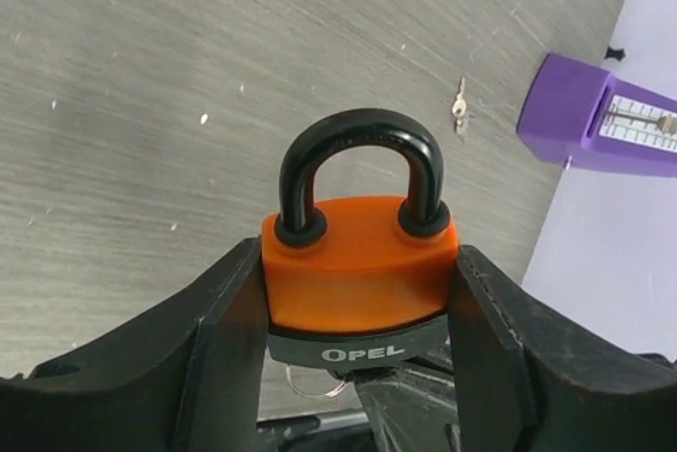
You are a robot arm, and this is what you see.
**Determine whether the orange padlock at <360, 252> is narrower than 9 centimetres.**
yes

**Judging from the image, how far is the orange padlock at <360, 252> from the black shackle at <377, 128>? Spell it out.**
three centimetres

**Give the depth of the orange padlock at <360, 252> relative to the camera. Spell it out.**
thirteen centimetres

